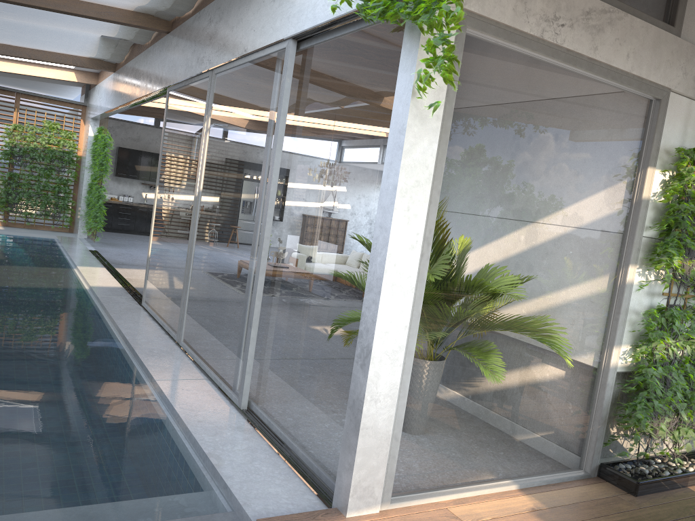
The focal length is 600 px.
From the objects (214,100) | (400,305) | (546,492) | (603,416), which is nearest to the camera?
(400,305)

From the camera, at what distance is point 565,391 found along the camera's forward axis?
12.9 ft

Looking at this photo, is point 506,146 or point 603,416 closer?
point 506,146

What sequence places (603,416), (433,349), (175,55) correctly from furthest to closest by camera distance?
(175,55), (603,416), (433,349)

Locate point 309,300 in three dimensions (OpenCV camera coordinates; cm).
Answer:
(-25, 26, 388)

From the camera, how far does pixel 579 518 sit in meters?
3.50

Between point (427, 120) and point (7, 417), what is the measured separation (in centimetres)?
326

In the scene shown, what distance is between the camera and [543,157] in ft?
11.5

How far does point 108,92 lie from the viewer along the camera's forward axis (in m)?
11.5

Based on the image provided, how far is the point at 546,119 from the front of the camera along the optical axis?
347cm

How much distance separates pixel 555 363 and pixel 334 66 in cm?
236

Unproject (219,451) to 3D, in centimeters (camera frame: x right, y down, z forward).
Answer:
(-80, 119, 375)

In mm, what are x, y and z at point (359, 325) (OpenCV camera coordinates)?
(66, 363, 3337)

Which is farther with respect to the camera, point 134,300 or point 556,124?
point 134,300

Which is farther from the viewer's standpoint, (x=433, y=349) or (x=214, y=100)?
(x=214, y=100)

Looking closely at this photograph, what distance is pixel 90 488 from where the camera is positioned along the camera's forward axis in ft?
10.5

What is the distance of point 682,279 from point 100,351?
16.1ft

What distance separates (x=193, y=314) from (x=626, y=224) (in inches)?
151

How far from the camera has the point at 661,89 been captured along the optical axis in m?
3.88

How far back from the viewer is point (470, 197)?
328 cm

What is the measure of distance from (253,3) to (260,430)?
339 centimetres

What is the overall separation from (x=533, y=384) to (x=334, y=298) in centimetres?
136

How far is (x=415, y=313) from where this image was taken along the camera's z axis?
3.16 m
